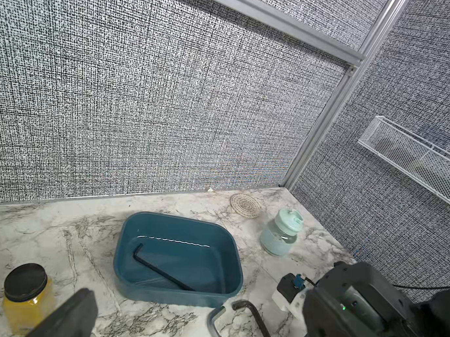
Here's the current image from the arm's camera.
how far the yellow jar from gripper fingers
In metres, please. Use a full sentence.
The Euclidean distance from the gripper fingertips to the yellow jar is 0.282 m.

